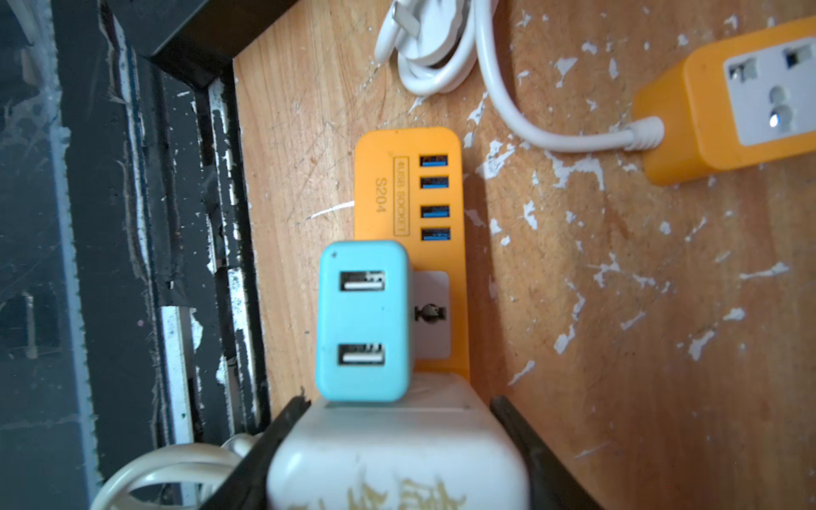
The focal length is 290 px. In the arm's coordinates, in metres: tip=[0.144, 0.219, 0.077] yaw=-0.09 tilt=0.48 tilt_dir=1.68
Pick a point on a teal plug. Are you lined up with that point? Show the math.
Teal plug: pixel (362, 323)
Where the gripper would land: (402, 412)
Gap right in the image ≈ -0.010 m
Gap up in the image ≈ 0.032 m
Image right, in the arm's axes = (cos(yaw), sin(yaw)) = (cos(-0.09), sin(-0.09)) = (0.996, -0.090)
Image up, in the arm's axes = (-sin(yaw), cos(yaw)) = (0.090, 0.996)
Move = gap right · image right + gap up · image up = -0.010 · (0.996, -0.090) + 0.032 · (0.090, 0.996) = (-0.007, 0.033) m
Goal = tip + move = (0.144, 0.219) + (-0.007, 0.033) = (0.137, 0.252) m
Distance to move = √((-0.007)² + 0.033²) = 0.034 m
Lined up (within 0.02 m)? 0.034 ≥ 0.02, so no
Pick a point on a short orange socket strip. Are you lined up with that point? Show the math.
Short orange socket strip: pixel (384, 185)
Where the gripper would land: (402, 412)
Gap right in the image ≈ -0.012 m
Gap up in the image ≈ 0.079 m
Image right, in the arm's axes = (cos(yaw), sin(yaw)) = (cos(-0.09), sin(-0.09)) = (0.996, -0.090)
Image up, in the arm's axes = (-sin(yaw), cos(yaw)) = (0.090, 0.996)
Move = gap right · image right + gap up · image up = -0.012 · (0.996, -0.090) + 0.079 · (0.090, 0.996) = (-0.005, 0.080) m
Goal = tip + move = (0.144, 0.219) + (-0.005, 0.080) = (0.139, 0.299) m
Distance to move = √((-0.005)² + 0.080²) = 0.080 m
Lined up (within 0.02 m)? 0.080 ≥ 0.02, so no
